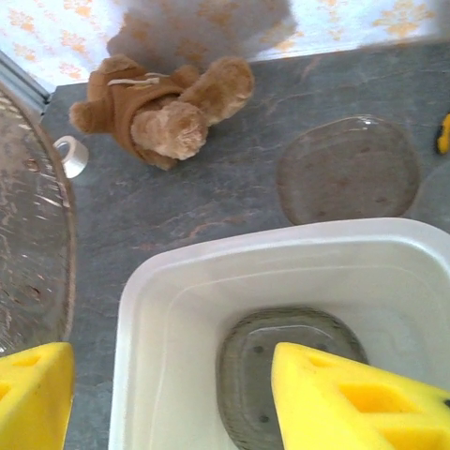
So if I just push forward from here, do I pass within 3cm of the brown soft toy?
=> Yep
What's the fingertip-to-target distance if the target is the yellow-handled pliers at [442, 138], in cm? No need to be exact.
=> 41cm
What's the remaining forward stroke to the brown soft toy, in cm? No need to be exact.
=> 36cm
